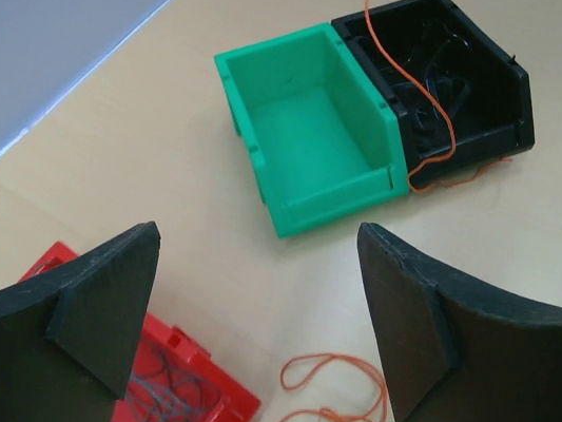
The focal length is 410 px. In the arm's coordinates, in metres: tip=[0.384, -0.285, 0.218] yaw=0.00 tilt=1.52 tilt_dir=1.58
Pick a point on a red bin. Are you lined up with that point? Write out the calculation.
Red bin: at (181, 396)
Going straight down, the gripper lands at: (302, 363)
Error right in the image: about -0.090 m
Error up in the image: about -0.021 m
Image right, in the arm's axes = (cos(yaw), sin(yaw)) = (cos(0.00), sin(0.00)) = (1.000, 0.000)
Image up, in the arm's axes = (-sin(yaw), cos(yaw)) = (0.000, 1.000)
Move = error right * image right + error up * image up = -0.090 * (1.000, 0.000) + (-0.021) * (0.000, 1.000) = (-0.090, -0.021) m
Goal = tip + move = (0.384, -0.285) + (-0.090, -0.021) = (0.294, -0.306) m
Length of the move = sqrt((-0.090)^2 + (-0.021)^2) = 0.092 m
Lined up (within 0.02 m)? 0.092 >= 0.02, so no
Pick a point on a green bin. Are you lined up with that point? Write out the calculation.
Green bin: at (313, 127)
Going straight down, the gripper lands at: (302, 363)
Error right in the image: about 0.022 m
Error up in the image: about 0.229 m
Image right, in the arm's axes = (cos(yaw), sin(yaw)) = (cos(0.00), sin(0.00)) = (1.000, 0.000)
Image up, in the arm's axes = (-sin(yaw), cos(yaw)) = (0.000, 1.000)
Move = error right * image right + error up * image up = 0.022 * (1.000, 0.000) + 0.229 * (0.000, 1.000) = (0.022, 0.229) m
Goal = tip + move = (0.384, -0.285) + (0.022, 0.229) = (0.406, -0.056) m
Length of the move = sqrt(0.022^2 + 0.229^2) = 0.230 m
Lined up (within 0.02 m)? 0.230 >= 0.02, so no
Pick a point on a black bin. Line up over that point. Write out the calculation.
Black bin: at (450, 74)
Going straight down, the gripper lands at: (302, 363)
Error right in the image: about 0.163 m
Error up in the image: about 0.259 m
Image right, in the arm's axes = (cos(yaw), sin(yaw)) = (cos(0.00), sin(0.00)) = (1.000, 0.000)
Image up, in the arm's axes = (-sin(yaw), cos(yaw)) = (0.000, 1.000)
Move = error right * image right + error up * image up = 0.163 * (1.000, 0.000) + 0.259 * (0.000, 1.000) = (0.163, 0.259) m
Goal = tip + move = (0.384, -0.285) + (0.163, 0.259) = (0.547, -0.026) m
Length of the move = sqrt(0.163^2 + 0.259^2) = 0.306 m
Lined up already (within 0.02 m)? 0.306 >= 0.02, so no
